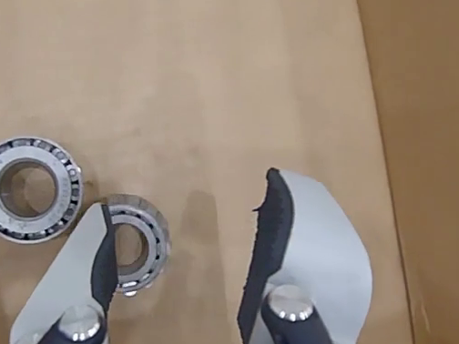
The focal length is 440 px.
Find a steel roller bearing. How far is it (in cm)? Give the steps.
Position in the image: (23, 170)
Edge pixels: (28, 136), (28, 243)
Size in the image = 243 - 136 = 107 px
True size ≈ 3.7 cm
Depth = focal length · true size / size in the image = 440 · 3.7 / 107 = 15.2 cm
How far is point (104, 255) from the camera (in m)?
0.11
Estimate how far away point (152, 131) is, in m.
0.17
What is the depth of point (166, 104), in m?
0.17
